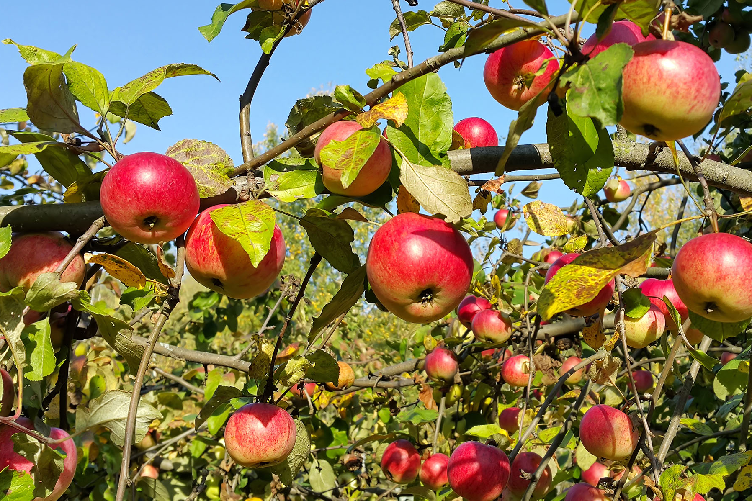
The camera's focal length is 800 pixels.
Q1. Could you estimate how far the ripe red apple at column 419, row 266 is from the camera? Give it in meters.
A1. 0.512

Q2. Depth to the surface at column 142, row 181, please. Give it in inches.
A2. 19.8

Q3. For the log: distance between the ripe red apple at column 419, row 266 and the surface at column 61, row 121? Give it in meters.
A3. 0.273

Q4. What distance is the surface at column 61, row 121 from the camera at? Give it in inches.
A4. 22.0

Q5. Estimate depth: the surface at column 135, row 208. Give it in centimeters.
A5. 50.2

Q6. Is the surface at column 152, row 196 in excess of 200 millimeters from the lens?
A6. yes

